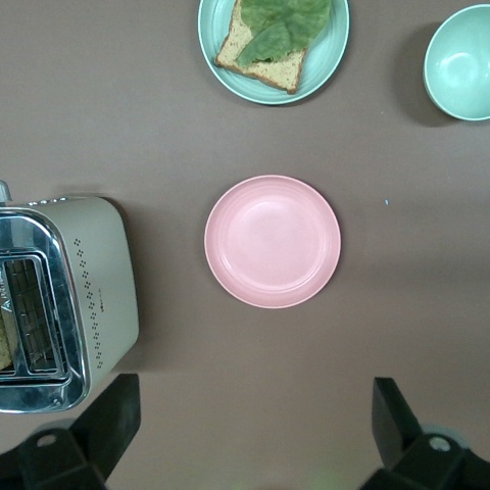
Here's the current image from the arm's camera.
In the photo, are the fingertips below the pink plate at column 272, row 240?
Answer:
yes
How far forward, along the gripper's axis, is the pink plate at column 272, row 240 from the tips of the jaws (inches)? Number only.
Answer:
17.3
